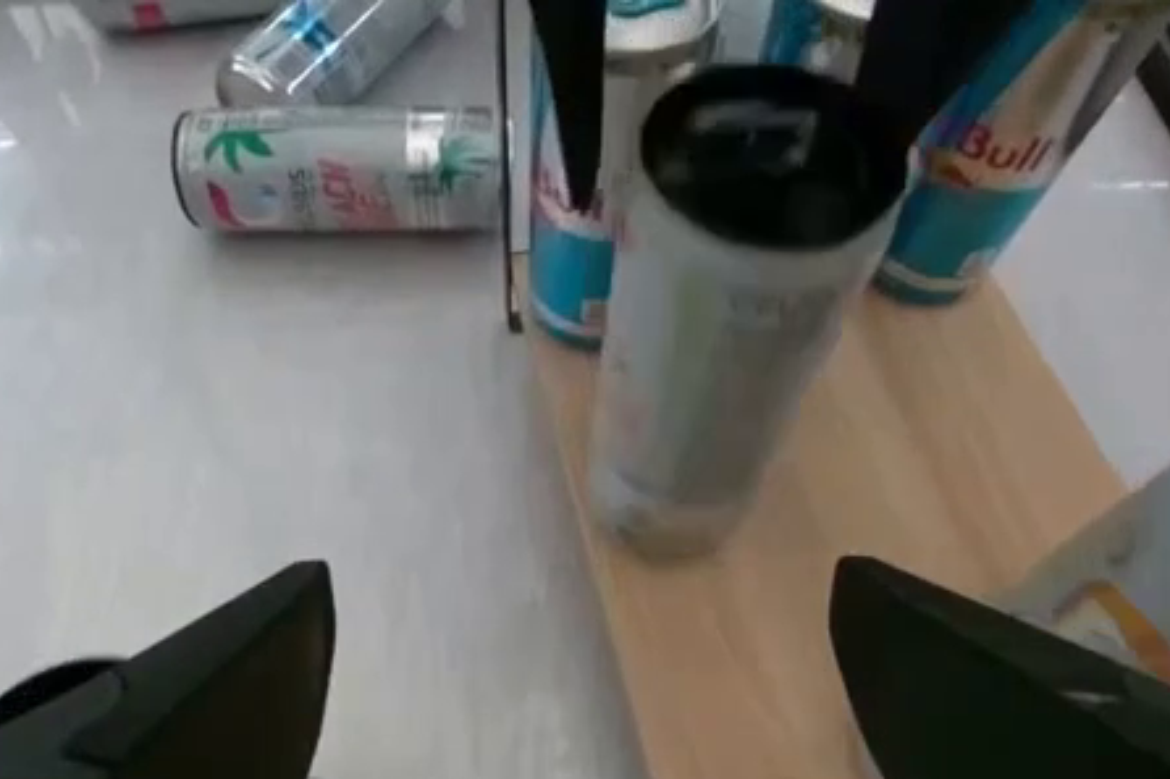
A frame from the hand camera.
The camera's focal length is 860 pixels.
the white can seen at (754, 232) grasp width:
2.0 in.
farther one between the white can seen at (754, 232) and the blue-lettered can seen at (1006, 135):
The blue-lettered can.
